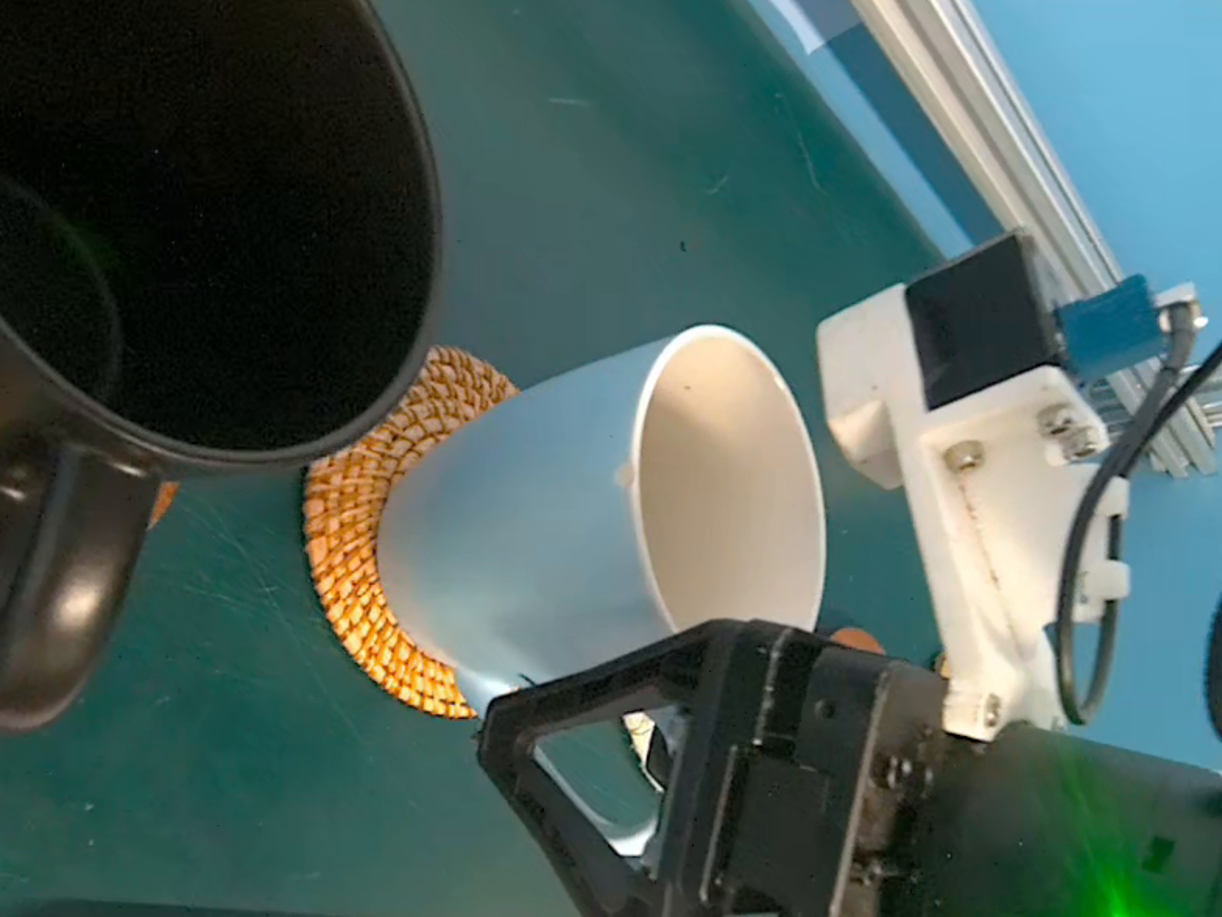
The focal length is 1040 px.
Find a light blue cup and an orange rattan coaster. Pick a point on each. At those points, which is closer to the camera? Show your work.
Light blue cup: pixel (621, 510), depth ≈ 22.5 cm
Orange rattan coaster: pixel (329, 555), depth ≈ 28.4 cm
Compare the depths: 22.5 < 28.4
Closer to the camera: light blue cup
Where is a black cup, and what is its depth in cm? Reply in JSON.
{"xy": [111, 173], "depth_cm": 21.4}
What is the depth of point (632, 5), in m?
0.42
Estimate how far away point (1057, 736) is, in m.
0.19
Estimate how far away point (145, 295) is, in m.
0.23
